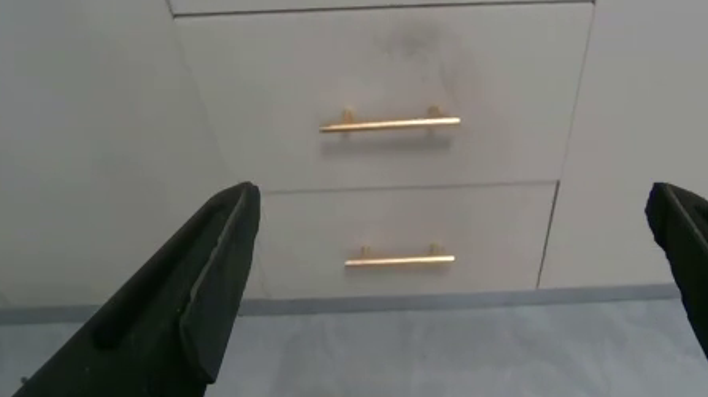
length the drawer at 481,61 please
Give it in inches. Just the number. 15
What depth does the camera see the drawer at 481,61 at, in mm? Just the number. 511
